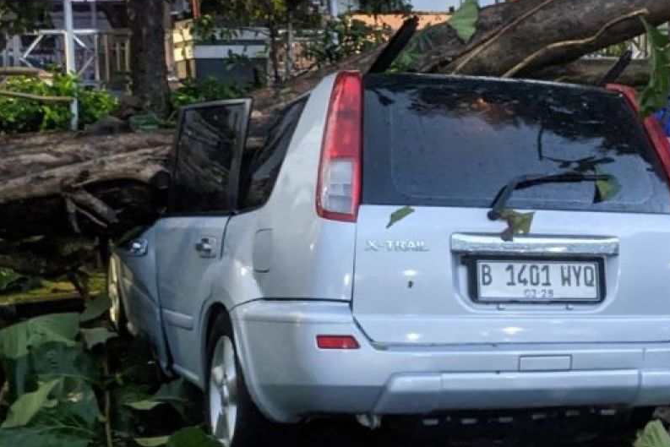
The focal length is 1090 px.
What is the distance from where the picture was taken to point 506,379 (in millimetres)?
3649

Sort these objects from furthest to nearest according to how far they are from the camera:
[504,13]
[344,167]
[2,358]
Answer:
1. [504,13]
2. [2,358]
3. [344,167]

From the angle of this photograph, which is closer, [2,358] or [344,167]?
[344,167]

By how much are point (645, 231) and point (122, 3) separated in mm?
13949

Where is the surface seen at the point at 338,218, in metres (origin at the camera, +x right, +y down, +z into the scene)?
(0.01, -0.02, 3.64)

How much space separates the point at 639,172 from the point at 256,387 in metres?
1.62

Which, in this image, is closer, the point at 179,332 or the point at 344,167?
the point at 344,167

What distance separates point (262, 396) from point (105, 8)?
48.5 feet

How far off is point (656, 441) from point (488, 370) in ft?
2.23

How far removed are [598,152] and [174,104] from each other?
635 centimetres

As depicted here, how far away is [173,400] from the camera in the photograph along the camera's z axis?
475 centimetres

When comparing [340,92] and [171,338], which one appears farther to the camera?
[171,338]

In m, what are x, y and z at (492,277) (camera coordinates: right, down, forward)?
(0.54, 0.19, 3.71)

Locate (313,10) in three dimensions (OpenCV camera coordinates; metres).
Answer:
(-0.24, -2.35, 12.00)

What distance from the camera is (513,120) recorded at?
157 inches

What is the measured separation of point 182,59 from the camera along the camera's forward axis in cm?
1403

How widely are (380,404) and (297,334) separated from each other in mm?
361

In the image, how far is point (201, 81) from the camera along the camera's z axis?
10990 mm

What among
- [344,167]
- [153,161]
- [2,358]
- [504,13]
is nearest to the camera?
[344,167]

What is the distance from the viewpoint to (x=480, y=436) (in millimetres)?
3891

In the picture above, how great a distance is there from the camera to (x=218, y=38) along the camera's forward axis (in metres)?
12.0

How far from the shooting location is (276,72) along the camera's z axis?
11.6 m

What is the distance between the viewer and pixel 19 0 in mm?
10976
